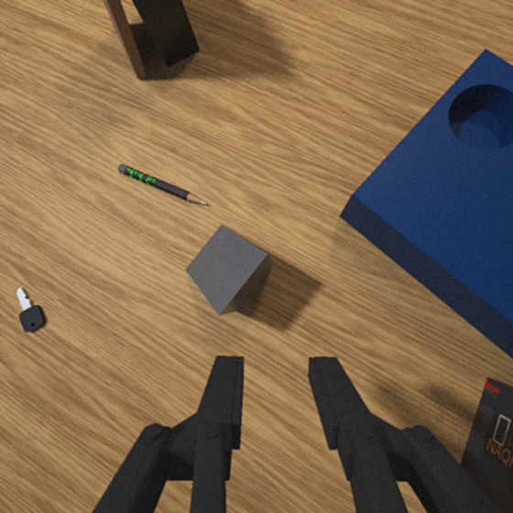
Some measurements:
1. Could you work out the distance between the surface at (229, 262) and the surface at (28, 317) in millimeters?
approximately 189 millimeters
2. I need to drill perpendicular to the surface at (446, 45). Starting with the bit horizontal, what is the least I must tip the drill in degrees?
approximately 90°
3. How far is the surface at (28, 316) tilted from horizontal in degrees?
approximately 0°
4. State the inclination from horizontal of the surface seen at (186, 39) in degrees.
approximately 90°
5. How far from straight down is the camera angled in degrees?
approximately 10°
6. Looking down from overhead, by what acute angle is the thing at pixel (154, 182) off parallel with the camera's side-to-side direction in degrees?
approximately 24°
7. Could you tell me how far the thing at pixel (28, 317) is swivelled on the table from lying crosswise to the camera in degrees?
approximately 61°
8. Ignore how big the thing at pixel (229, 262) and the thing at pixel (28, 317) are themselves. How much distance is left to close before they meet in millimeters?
approximately 130 millimeters
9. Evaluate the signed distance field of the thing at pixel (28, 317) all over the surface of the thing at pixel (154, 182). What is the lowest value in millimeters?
approximately 133 millimeters
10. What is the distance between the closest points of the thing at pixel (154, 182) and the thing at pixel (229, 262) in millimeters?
approximately 21 millimeters
